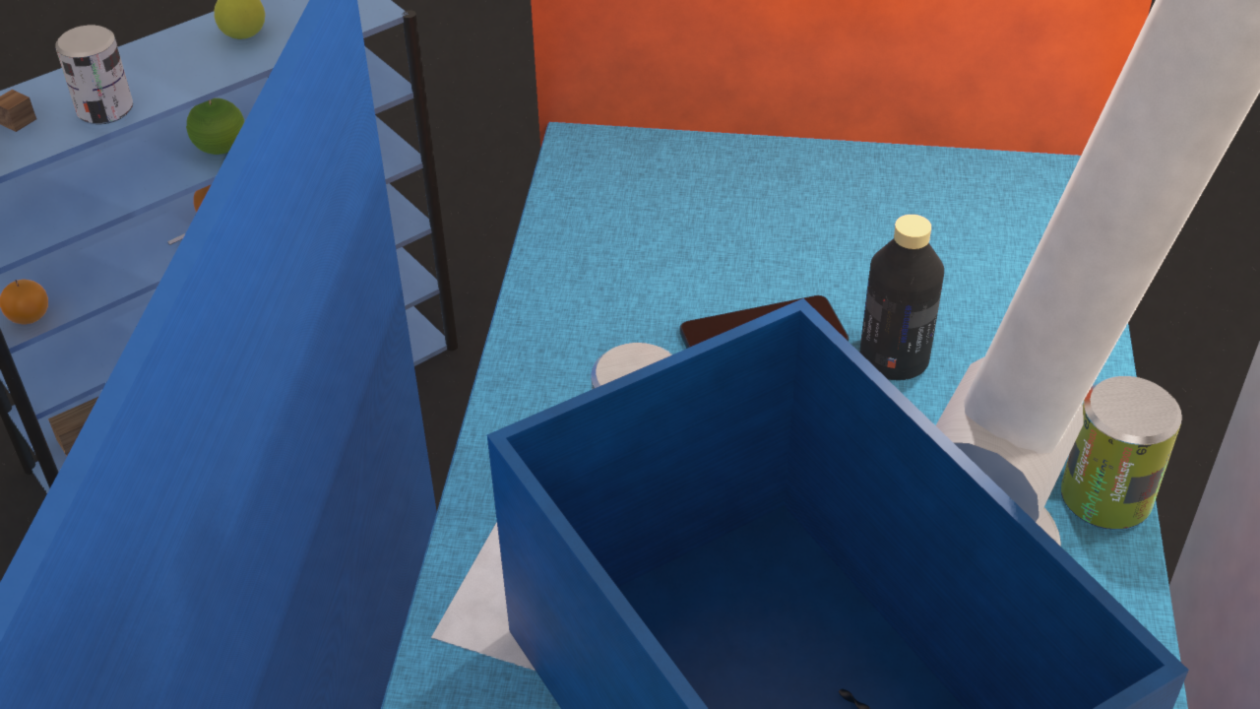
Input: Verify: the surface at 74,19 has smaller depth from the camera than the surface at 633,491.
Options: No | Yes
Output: No
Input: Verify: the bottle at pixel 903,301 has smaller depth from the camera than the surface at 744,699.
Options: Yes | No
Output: No
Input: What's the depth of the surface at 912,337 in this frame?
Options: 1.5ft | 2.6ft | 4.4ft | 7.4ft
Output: 4.4ft
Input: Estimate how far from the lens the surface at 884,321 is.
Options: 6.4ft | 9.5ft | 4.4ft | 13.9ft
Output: 4.4ft
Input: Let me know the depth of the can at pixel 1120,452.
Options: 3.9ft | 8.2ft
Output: 3.9ft
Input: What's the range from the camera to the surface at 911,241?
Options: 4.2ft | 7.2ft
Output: 4.2ft
